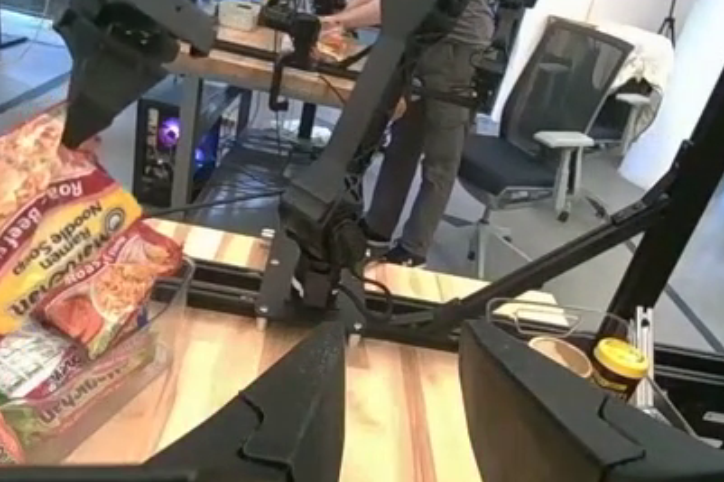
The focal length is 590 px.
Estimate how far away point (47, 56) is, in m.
4.367
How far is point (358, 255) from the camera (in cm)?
64.2
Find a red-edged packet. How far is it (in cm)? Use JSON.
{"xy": [91, 305], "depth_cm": 45.4}
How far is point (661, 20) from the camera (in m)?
3.848
